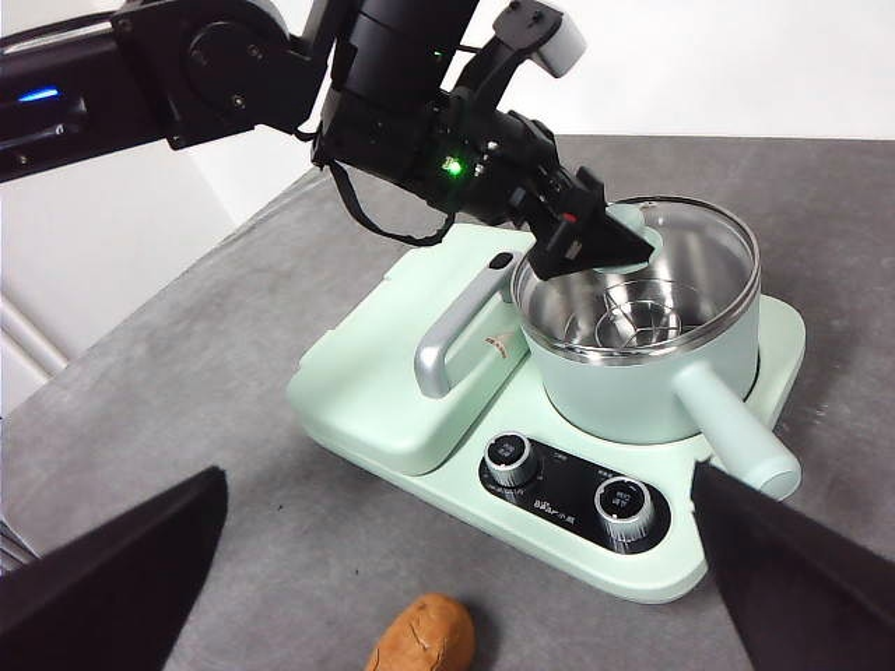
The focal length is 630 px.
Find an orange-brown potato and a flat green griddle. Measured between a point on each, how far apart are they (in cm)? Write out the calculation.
Orange-brown potato: pixel (423, 633), depth: about 38.6 cm
Flat green griddle: pixel (393, 364), depth: about 51.0 cm
Difference across the image: about 16.1 cm
Depth difference = 51.0 - 38.6 = 12.4 cm
Straight-line distance = sqrt(difference across the image^2 + depth difference^2) = sqrt(16.1^2 + 12.4^2) = 20.3 cm
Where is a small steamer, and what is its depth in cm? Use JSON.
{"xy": [646, 375], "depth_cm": 37.2}
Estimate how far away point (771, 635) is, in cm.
9.6
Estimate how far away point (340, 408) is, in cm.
49.4
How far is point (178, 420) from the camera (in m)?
0.691
